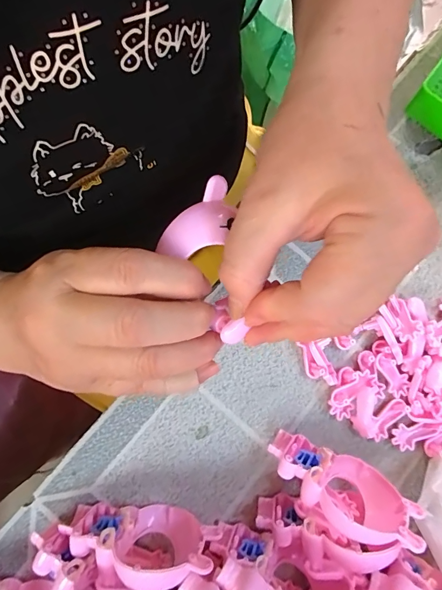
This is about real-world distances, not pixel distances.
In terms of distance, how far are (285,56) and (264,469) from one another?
451 millimetres

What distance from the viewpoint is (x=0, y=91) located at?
153mm

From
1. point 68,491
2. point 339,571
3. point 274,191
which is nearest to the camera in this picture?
point 274,191

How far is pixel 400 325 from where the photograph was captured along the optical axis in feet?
0.94

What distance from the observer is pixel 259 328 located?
17.9 centimetres

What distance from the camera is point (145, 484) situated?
0.881 feet

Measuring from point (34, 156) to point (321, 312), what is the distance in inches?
6.29

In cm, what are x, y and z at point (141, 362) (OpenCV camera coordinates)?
(-3.6, 3.0, 16.2)

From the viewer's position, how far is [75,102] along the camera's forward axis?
6.75 inches

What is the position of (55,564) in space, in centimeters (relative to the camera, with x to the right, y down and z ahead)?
(-10.5, 17.0, 22.7)

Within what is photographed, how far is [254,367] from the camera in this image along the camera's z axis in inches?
11.28

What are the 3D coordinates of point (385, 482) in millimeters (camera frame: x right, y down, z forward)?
(116, 133, 254)

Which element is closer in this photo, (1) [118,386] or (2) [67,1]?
(2) [67,1]

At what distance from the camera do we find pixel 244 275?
5.98 inches

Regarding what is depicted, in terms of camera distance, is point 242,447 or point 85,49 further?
point 242,447

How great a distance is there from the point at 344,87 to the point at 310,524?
0.25 meters

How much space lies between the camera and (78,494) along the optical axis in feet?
0.86

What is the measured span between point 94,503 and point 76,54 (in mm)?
278

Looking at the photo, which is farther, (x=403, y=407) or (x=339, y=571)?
(x=403, y=407)

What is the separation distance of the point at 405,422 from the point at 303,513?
0.11 metres

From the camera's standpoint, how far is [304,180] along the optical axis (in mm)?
136

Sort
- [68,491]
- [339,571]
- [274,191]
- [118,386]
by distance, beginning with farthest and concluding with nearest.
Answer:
[68,491] → [339,571] → [118,386] → [274,191]

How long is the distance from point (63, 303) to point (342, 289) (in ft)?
0.38
